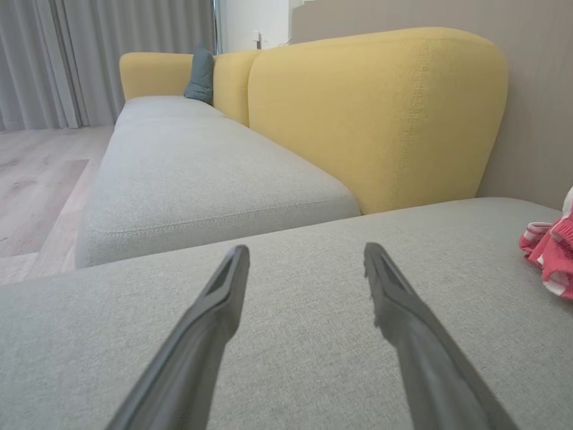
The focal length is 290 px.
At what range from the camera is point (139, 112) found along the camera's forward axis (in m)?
1.56

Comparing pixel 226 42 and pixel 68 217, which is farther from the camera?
pixel 226 42

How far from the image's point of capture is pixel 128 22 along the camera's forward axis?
2.93 metres

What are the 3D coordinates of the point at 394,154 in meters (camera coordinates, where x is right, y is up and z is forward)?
(0.230, 0.129, 0.614)

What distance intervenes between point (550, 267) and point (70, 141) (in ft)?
10.10

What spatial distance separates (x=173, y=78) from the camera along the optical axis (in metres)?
2.41

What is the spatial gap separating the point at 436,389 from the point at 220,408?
0.17 meters

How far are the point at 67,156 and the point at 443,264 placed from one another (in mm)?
2456

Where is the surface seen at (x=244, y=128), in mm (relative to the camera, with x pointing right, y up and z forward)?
(-172, 359, 1235)

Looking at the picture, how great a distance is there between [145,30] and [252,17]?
1486 millimetres

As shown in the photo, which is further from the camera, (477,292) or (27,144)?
(27,144)

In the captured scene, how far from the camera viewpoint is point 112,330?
0.24 m

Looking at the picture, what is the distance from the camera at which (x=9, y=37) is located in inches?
102.75

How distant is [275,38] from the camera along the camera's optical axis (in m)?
1.85

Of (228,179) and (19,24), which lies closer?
(228,179)

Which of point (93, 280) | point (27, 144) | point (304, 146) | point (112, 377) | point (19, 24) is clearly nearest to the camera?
point (112, 377)

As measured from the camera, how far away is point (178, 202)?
21.43 inches

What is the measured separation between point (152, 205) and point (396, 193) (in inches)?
19.53

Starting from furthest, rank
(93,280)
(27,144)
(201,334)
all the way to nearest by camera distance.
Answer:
(27,144), (93,280), (201,334)

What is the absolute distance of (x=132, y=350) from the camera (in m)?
0.22

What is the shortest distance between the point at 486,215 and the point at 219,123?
1082 mm

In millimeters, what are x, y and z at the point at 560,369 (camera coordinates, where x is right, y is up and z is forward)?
(211, -119, 198)

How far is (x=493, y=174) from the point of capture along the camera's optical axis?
0.71 m
